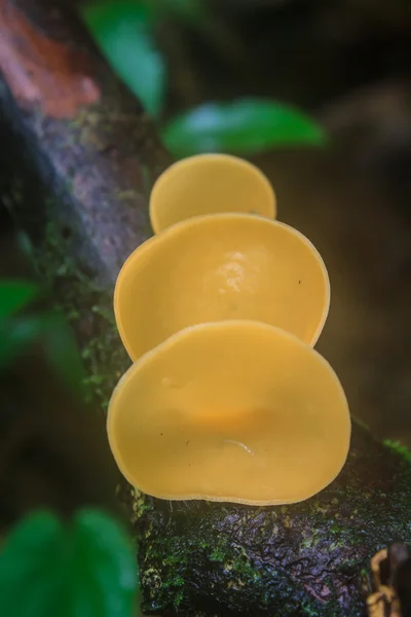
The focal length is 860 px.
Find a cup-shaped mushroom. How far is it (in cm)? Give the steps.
Pixel: (230, 416)
Edges: (109, 416), (349, 419)
Size in pixels = sqrt((349 - 109)^2 + (419 - 416)^2) = 240 px
True size: about 3.2 cm
Distance from the camera = focal length * true size / size in pixels = 860 * 3.2 / 240 = 11.5 cm
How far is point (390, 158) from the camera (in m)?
0.265
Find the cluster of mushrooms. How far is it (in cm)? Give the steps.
Pixel: (224, 346)
Edges: (209, 154), (243, 503)
Size in pixels = sqrt((243 - 209)^2 + (503 - 154)^2) = 351 px
True size: about 4.8 cm
Distance from the camera = focal length * true size / size in pixels = 860 * 4.8 / 351 = 11.8 cm
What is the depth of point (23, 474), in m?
0.198
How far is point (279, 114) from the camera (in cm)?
20.4
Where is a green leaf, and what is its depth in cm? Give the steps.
Pixel: (240, 128)
Edges: (162, 132), (316, 125)
Size in pixels = sqrt((316 - 162)^2 + (132 - 125)^2) = 154 px
True size: about 3.7 cm
Distance from the camera = focal length * true size / size in pixels = 860 * 3.7 / 154 = 20.7 cm
